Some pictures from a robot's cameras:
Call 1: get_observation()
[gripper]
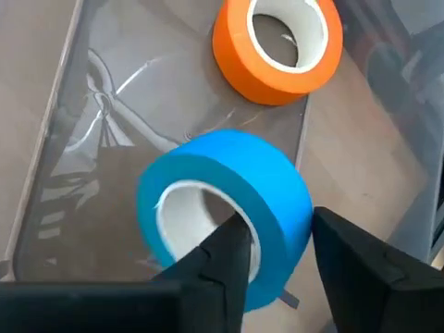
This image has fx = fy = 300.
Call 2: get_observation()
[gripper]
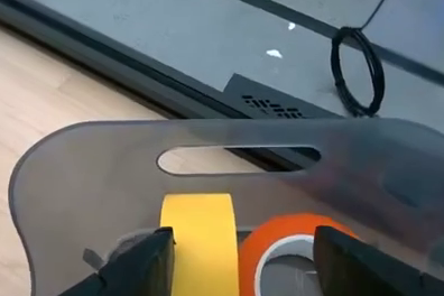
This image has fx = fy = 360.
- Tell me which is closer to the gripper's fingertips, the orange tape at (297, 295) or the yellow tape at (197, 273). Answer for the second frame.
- The yellow tape.
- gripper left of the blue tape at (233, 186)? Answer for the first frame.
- No.
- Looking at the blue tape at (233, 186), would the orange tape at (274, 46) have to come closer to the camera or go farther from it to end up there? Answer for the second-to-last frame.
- Closer.
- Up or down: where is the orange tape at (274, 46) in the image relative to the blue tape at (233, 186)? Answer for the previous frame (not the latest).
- Up.
